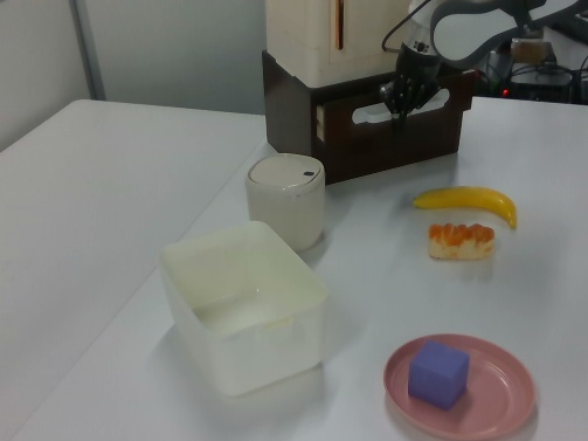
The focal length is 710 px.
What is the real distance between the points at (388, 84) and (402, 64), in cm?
4.5
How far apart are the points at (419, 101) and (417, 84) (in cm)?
4.4
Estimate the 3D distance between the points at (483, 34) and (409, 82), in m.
0.26
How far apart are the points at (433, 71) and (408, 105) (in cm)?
9.8
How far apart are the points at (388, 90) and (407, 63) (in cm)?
6.0
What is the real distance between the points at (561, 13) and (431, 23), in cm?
18.9
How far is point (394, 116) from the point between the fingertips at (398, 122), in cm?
2.1
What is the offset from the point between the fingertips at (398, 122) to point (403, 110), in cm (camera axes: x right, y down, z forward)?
0.3, -1.3, -3.9
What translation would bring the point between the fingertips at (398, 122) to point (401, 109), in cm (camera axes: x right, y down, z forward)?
-0.2, -1.4, -4.4
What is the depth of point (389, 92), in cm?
127.2
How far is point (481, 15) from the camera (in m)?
1.00
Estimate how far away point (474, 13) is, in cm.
101.0
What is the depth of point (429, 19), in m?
1.15
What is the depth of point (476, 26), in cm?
101.3
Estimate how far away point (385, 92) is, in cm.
126.7
